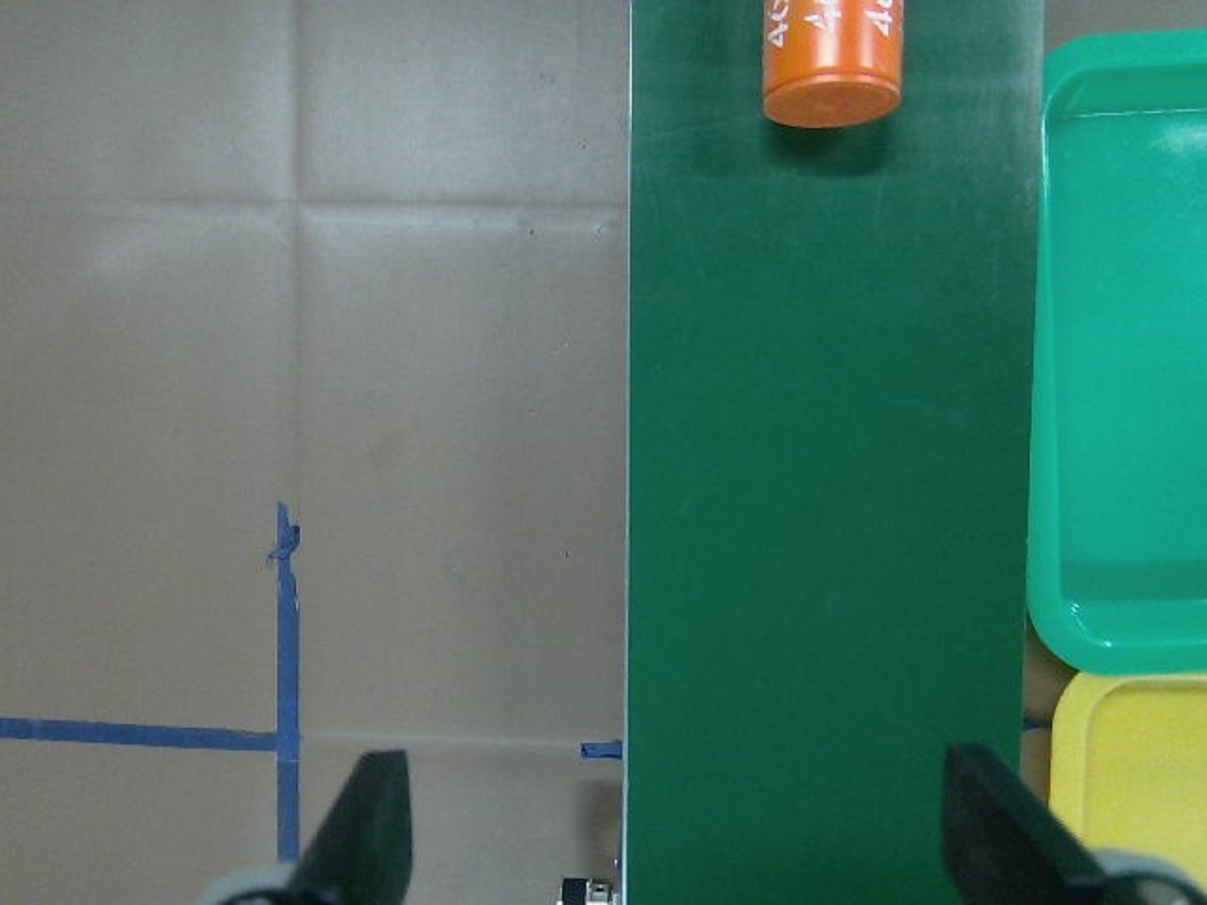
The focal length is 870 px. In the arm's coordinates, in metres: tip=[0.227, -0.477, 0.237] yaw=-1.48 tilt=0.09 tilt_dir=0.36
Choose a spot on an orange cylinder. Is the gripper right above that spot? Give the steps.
Orange cylinder: pixel (832, 51)
Spot straight below the gripper: (652, 605)
Offset right in the image ≈ 0.058 m
Offset up in the image ≈ 0.184 m
Image right, in the arm's axes = (cos(yaw), sin(yaw)) = (cos(-1.48), sin(-1.48)) = (0.091, -0.996)
Image up, in the arm's axes = (-sin(yaw), cos(yaw)) = (0.996, 0.091)
Move = offset right × image right + offset up × image up = 0.058 × (0.091, -0.996) + 0.184 × (0.996, 0.091) = (0.189, -0.041) m
New position = tip + move = (0.227, -0.477) + (0.189, -0.041) = (0.416, -0.518) m
Length of the move = √(0.189² + (-0.041)²) = 0.193 m
Lined up (within 0.02 m)? 0.193 ≥ 0.02, so no
